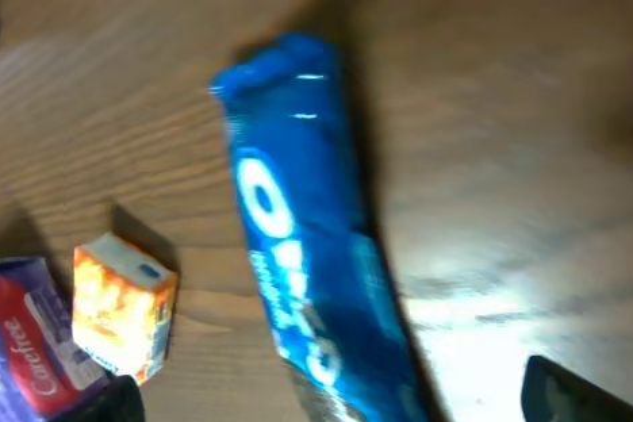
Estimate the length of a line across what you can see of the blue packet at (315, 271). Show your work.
Real span ≈ 4.7 cm
Opposite edges: (259, 286), (379, 255)
Apparent span = √((379 − 259)² + (286 − 255)²) = 124 px
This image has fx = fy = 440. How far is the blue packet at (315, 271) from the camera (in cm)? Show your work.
Distance from the camera = focal length × real span / apparent span = 440 × 4.7 / 124 = 16.7 cm
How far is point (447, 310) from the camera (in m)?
0.165
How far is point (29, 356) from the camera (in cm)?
27.3
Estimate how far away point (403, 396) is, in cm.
16.5
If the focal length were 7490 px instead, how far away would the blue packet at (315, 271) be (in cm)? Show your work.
Distance from the camera = focal length × real span / apparent span = 7490 × 4.7 / 124 = 283.9 cm
